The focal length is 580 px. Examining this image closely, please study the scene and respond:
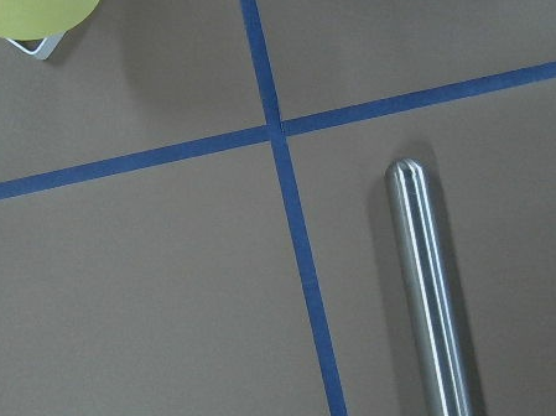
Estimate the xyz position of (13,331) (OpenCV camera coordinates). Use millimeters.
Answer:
(-159, 74, 348)

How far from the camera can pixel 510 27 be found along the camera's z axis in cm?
34.6

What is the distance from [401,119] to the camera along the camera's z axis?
0.347 meters

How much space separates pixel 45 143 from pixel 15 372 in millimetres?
138

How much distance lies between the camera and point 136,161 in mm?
347

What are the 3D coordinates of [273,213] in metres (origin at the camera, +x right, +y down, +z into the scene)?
(-0.003, 0.003, 0.347)

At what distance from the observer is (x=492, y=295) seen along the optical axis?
34.7 centimetres

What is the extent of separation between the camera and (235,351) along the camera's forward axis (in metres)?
0.348

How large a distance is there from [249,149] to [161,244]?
7.8 centimetres

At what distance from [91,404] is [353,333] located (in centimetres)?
16.2

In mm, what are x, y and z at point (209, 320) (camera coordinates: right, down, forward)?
(-41, 67, 347)

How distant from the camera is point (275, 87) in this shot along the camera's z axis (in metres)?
0.347

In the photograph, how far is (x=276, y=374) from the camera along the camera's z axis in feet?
1.140

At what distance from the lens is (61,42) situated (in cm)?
34.7

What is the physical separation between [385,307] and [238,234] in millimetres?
99

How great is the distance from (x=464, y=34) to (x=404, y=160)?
85 mm

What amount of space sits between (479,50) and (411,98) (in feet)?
0.167

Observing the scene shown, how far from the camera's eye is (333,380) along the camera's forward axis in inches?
13.67
